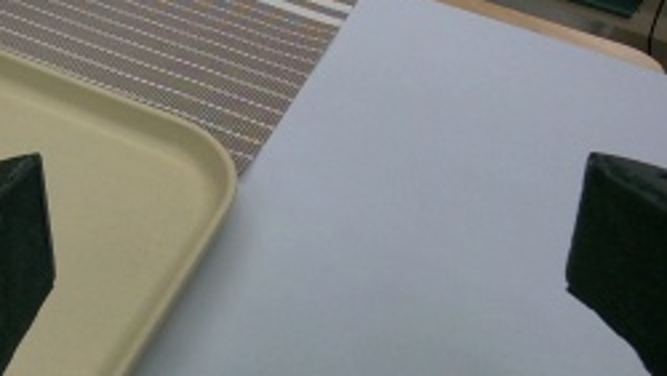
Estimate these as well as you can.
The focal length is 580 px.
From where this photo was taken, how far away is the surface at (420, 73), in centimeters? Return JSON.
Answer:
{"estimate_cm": 31.0}
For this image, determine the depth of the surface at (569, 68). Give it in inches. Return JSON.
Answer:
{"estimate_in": 14.2}
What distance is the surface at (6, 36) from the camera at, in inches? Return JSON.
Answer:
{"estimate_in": 9.4}
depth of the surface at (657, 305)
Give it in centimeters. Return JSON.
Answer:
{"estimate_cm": 8.3}
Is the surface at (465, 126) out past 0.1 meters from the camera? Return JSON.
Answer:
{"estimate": true}
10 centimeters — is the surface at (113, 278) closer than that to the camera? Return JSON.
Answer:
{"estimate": false}
